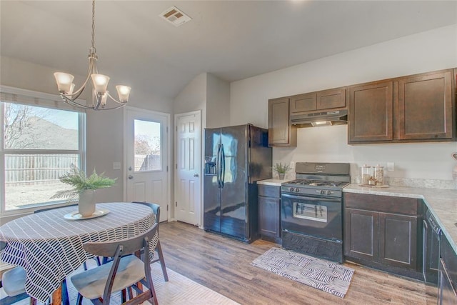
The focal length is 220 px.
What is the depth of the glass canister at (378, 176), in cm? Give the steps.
Edge pixels: (378, 165), (379, 186)
Actual span ~ 27.0 cm
Span in the image = sqrt((379 - 378)**2 + (186 - 165)**2) = 21 px
Distance = focal length * actual span / span in the image = 220 * 27.0 / 21 = 282.9 cm
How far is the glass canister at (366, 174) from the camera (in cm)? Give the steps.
Edge pixels: (365, 164), (366, 184)
Actual span ~ 27.2 cm
Span in the image = sqrt((366 - 365)**2 + (184 - 164)**2) = 20 px
Distance = focal length * actual span / span in the image = 220 * 27.2 / 20 = 299.2 cm
